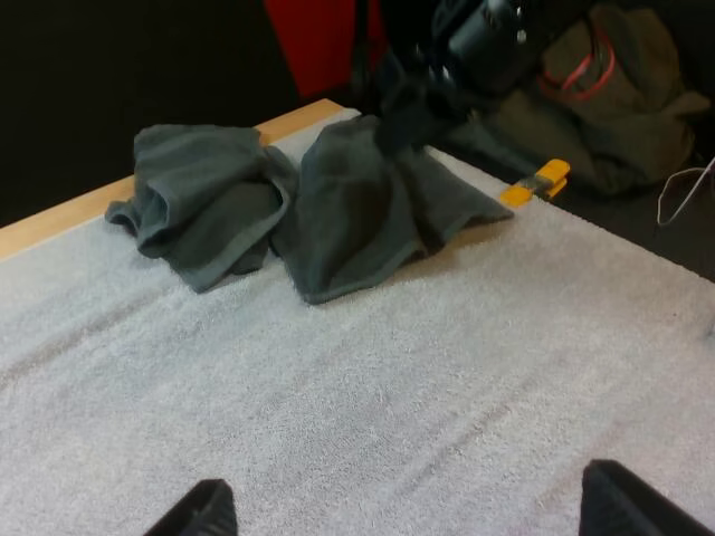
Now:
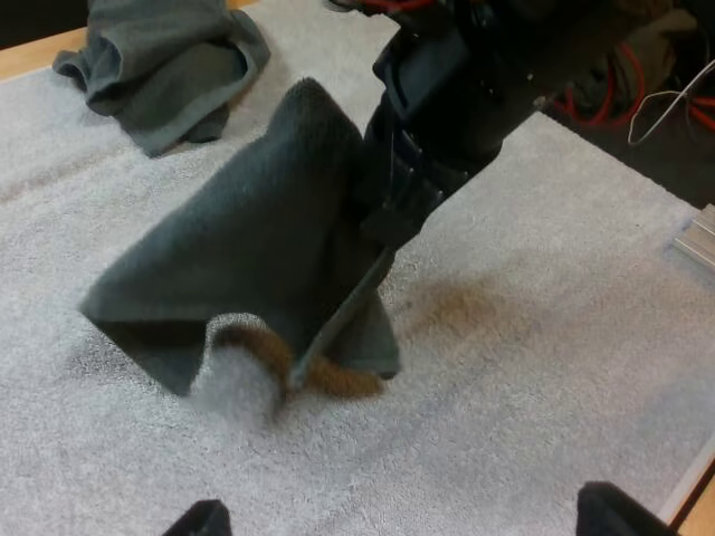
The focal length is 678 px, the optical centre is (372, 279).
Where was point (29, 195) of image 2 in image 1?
[88, 341]
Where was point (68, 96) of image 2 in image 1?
[120, 243]
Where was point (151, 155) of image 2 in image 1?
[199, 291]
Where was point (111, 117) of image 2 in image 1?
[160, 259]
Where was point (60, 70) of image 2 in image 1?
[112, 220]
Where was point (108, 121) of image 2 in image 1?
[158, 263]
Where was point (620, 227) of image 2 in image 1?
[658, 318]
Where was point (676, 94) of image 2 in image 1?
[700, 171]
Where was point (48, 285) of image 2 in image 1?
[109, 427]
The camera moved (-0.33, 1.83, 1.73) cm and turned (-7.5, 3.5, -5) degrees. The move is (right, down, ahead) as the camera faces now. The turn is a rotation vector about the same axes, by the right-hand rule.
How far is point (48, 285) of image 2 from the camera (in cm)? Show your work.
Match in image 1: (109, 427)
Lens distortion: small
Corrected for the turn = (109, 427) rotated by (7.5, -3.5, 5) degrees = (57, 314)
Parallax in y = 314 - 285 = 29 px
Pixels from centre = 314 - 279 = 35 px
Depth = (focal length * move down - pixels from centre * move ahead) / parallax = (678 * 1.83 - 35 * 1.73) / 29 = (1240.74 - 60.55) / 29 = 1180.19 / 29 = 40.7 cm
